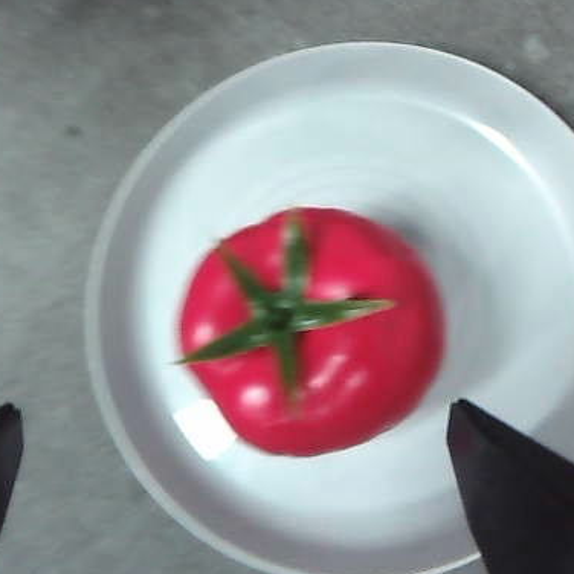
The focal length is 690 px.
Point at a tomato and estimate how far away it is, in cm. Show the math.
Position in the image: (312, 318)
Opposite edges: (217, 403), (414, 251)
Size in pixels = sqrt((414 - 217)^2 + (403 - 251)^2) = 249 px
Actual size ≈ 7.3 cm
Distance = focal length * actual size / size in pixels = 690 * 7.3 / 249 = 20.2 cm
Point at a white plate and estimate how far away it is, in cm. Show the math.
Position in the image: (411, 138)
Opposite edges: (148, 487), (569, 129)
Size in pixels = sqrt((569 - 148)^2 + (487 - 129)^2) = 553 px
Actual size ≈ 18.6 cm
Distance = focal length * actual size / size in pixels = 690 * 18.6 / 553 = 23.2 cm
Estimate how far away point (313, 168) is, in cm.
26.3
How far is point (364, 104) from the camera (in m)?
0.261
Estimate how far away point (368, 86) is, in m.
0.259
